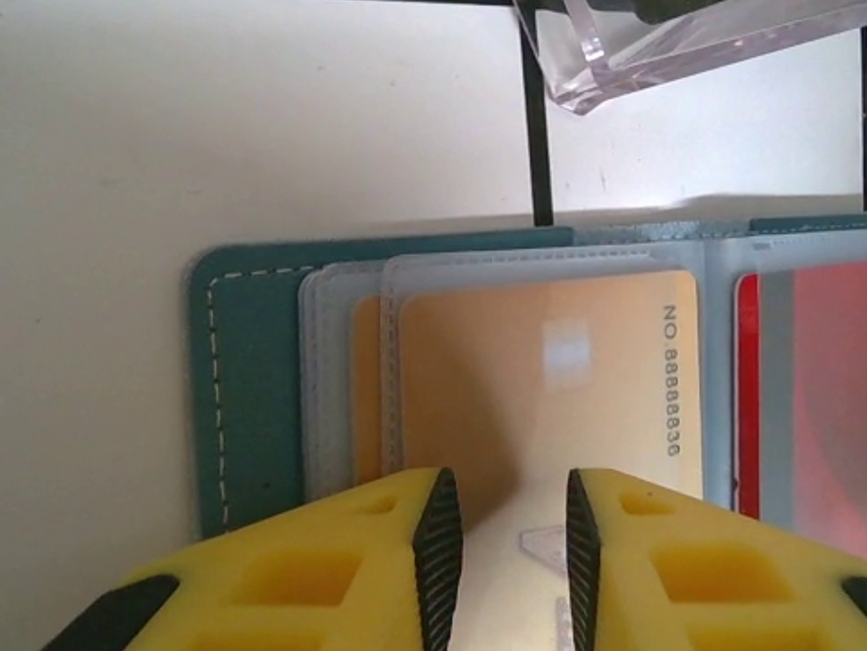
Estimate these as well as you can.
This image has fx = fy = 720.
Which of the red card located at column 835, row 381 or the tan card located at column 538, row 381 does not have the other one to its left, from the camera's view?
The tan card.
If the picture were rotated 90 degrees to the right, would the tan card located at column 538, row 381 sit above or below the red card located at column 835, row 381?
Above.
